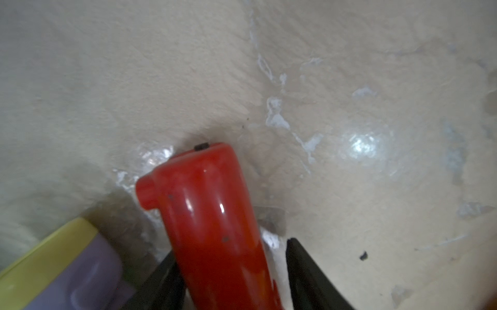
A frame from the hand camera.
Would moving the red flashlight at (207, 209) rightward in the camera view bring it horizontally closer to the lavender flashlight at (78, 268)?
no
Told to pick the object farther right in the photo, which should the robot choose: the lavender flashlight at (78, 268) or the red flashlight at (207, 209)?
the red flashlight
